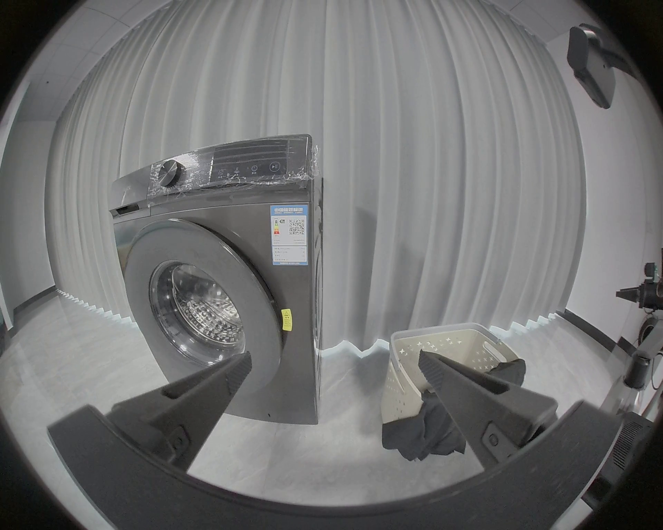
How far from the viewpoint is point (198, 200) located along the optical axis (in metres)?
0.292

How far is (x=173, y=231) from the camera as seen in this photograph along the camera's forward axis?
28.1cm

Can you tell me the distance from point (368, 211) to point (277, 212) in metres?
0.505

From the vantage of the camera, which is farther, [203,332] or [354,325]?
[354,325]

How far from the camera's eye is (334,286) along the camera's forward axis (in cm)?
82.3

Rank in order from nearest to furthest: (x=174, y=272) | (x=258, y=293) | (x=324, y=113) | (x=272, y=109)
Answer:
(x=258, y=293)
(x=174, y=272)
(x=324, y=113)
(x=272, y=109)

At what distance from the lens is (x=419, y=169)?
662mm

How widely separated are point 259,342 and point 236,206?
276mm

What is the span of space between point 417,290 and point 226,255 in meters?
0.786

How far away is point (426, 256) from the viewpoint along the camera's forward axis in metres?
0.739

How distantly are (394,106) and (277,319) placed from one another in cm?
89.9

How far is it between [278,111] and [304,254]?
2.377 ft

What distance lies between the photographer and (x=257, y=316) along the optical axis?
329mm

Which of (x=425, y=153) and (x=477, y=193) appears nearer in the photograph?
(x=425, y=153)

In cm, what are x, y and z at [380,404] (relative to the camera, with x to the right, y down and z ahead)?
(19.8, 56.7, 60.1)

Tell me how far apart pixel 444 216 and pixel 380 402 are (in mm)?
870

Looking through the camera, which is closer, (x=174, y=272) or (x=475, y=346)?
(x=174, y=272)

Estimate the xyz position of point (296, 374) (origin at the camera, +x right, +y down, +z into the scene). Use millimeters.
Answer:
(-89, 285, 419)

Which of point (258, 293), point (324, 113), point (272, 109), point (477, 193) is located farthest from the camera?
point (477, 193)

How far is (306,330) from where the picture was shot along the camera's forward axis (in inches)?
14.94

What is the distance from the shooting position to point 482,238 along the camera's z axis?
74.4cm

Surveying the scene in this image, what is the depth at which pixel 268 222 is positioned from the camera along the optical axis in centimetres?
31.2

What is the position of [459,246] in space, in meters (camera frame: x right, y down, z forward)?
(0.598, -0.085, 0.727)
